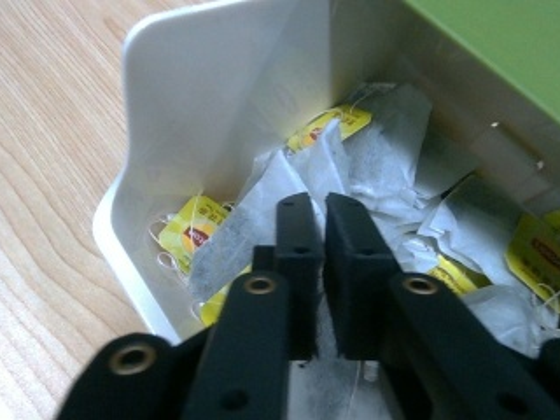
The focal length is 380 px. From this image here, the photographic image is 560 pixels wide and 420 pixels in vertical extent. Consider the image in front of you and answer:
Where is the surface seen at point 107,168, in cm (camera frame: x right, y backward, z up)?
(-9.0, -19.7, 2.1)

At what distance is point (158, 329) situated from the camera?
102mm

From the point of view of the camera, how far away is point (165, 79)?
99 mm

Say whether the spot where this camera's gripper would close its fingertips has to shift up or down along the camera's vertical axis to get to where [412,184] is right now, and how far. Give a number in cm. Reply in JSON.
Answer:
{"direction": "up", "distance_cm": 1.8}

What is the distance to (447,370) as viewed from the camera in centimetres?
5.2

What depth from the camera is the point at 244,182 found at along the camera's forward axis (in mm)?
164

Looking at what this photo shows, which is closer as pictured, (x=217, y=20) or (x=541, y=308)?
(x=217, y=20)

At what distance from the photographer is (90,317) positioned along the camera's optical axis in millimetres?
159

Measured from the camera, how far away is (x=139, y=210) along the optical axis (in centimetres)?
12.8

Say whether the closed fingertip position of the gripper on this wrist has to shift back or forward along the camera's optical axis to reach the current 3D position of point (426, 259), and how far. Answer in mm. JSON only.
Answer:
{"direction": "forward", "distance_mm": 26}

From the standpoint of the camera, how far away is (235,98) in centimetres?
12.2

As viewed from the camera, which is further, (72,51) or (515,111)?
(72,51)

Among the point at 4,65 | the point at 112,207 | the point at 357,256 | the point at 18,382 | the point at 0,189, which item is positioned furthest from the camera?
the point at 4,65

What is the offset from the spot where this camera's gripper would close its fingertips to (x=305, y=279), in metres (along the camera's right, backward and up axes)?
(-0.003, 0.034, -0.006)

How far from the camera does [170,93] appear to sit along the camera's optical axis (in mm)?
103

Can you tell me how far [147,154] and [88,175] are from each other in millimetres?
97

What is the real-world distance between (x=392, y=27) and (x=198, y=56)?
8.8 centimetres

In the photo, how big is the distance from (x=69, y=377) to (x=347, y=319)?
125 mm

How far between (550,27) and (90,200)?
193mm

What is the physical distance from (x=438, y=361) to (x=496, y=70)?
66mm

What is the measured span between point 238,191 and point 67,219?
8.5cm

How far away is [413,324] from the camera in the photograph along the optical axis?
0.200 feet

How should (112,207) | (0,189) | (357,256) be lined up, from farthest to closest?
1. (0,189)
2. (112,207)
3. (357,256)

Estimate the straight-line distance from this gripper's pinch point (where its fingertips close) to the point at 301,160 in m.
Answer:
0.036

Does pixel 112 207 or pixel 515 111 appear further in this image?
pixel 515 111

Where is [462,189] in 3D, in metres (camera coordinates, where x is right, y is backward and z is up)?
(0.073, -0.152, 0.008)

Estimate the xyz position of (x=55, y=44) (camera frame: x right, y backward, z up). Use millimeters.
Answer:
(-141, -235, 103)
